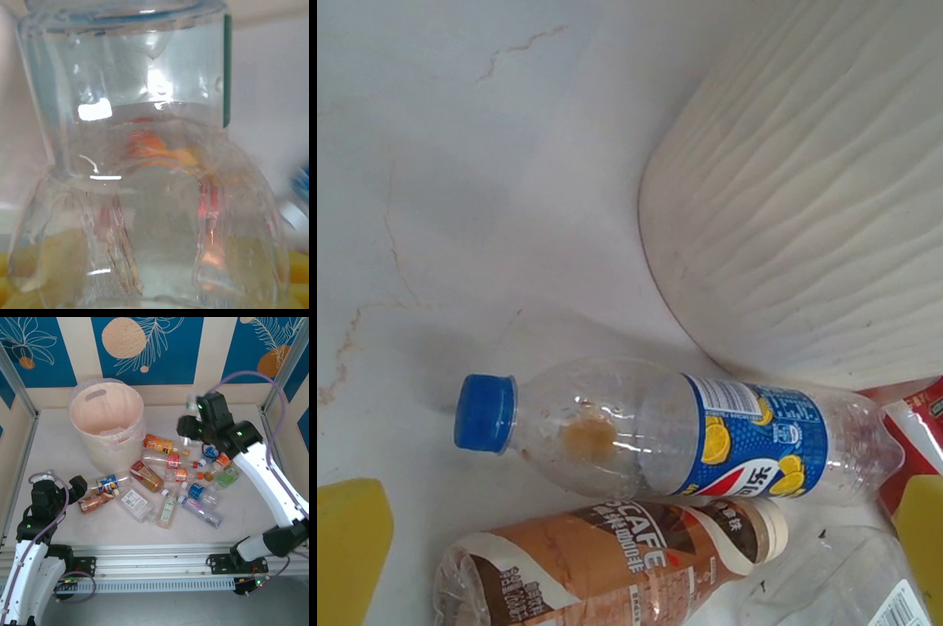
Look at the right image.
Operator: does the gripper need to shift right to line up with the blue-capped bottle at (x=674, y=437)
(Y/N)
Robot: Y
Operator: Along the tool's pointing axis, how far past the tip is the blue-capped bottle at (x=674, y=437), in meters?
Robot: about 0.103 meters
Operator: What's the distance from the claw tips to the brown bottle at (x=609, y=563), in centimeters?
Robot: about 10.7 centimeters
